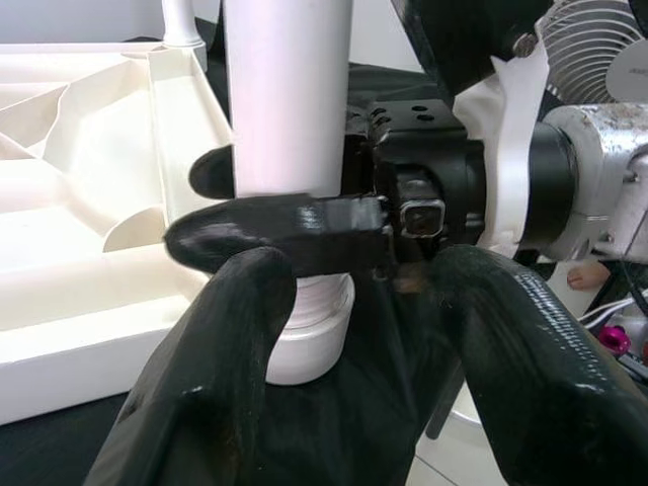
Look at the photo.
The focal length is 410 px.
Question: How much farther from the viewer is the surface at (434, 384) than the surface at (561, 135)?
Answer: 5.2 cm

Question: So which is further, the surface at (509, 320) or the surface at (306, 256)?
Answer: The surface at (306, 256)

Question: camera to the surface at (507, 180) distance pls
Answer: 12.6 cm

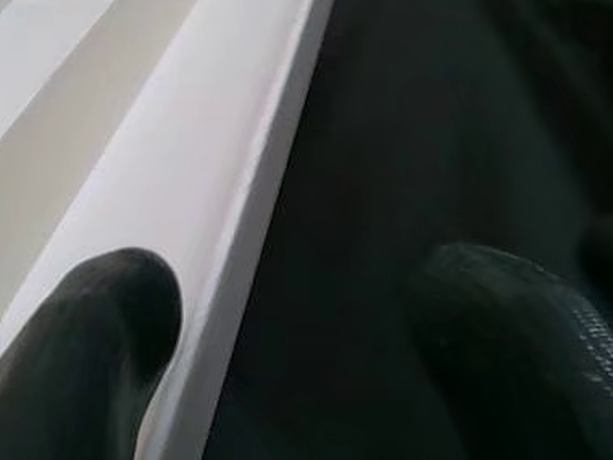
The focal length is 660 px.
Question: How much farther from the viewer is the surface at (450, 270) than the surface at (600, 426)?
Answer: 2.7 cm

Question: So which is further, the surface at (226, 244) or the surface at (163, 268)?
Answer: The surface at (226, 244)

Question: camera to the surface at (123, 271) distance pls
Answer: 8.5 cm

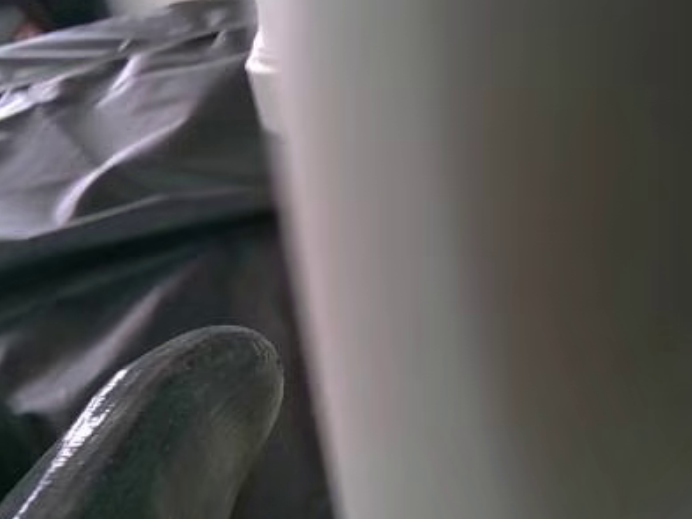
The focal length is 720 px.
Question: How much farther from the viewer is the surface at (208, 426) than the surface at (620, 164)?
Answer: 4.5 cm

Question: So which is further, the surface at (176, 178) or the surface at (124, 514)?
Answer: The surface at (176, 178)

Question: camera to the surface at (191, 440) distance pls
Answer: 7.3 cm

